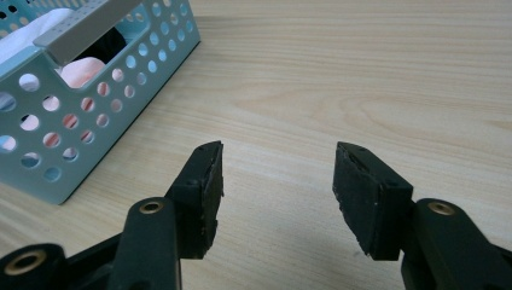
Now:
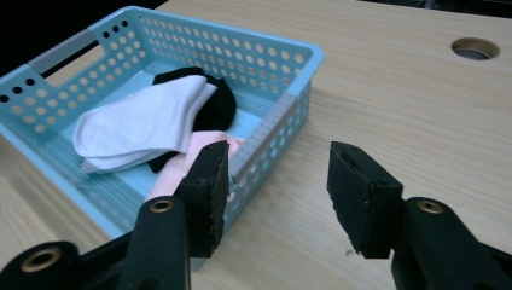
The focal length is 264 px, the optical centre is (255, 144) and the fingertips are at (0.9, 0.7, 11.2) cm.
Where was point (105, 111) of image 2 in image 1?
out of view
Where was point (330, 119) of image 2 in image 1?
[224, 37]
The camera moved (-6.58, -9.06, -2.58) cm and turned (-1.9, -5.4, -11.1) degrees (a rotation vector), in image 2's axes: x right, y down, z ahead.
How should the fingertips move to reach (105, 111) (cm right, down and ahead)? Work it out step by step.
In image 1: out of view, so can't triangulate
Depth by eye ≈ 29.4 cm
Right of the camera ≈ -16.9 cm
Down from the camera ≈ -3.7 cm
Offset = (right, down, depth) − fingertips = (-16.9, -3.7, 29.4) − (0.9, 0.7, 11.2) = (-17.8, -4.4, 18.2) cm
If I closed now, would that point be between the fingertips? no
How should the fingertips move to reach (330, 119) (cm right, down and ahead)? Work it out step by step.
In image 1: (224, 37)
Lens distortion: small
Corrected for the turn = (224, 37) rotated by (1.9, 5.4, 11.1) degrees = (271, 25)
Parallax in y = 25 − 119 = -94 px
Pixels from centre = 25 − 144 = -119 px
Depth = (focal length × move down − pixels from centre × move ahead) / parallax = (264 × (-9.06) − (-119) × (-2.58)) / (-94) = (-2391.84 − 307.02) / (-94) = -2698.86 / (-94) = 28.7 cm
Right of the camera = (x − centre x) × depth / focal length = (330 − 255) × 28.7 / 264 = 8.2 cm
Down from the camera = (y − centre y) × depth / focal length = (119 − 144) × 28.7 / 264 = -2.7 cm
Offset = (right, down, depth) − fingertips = (8.2, -2.7, 28.7) − (0.9, 0.7, 11.2) = (7.3, -3.4, 17.5) cm
If I closed now, would that point be between the fingertips? no
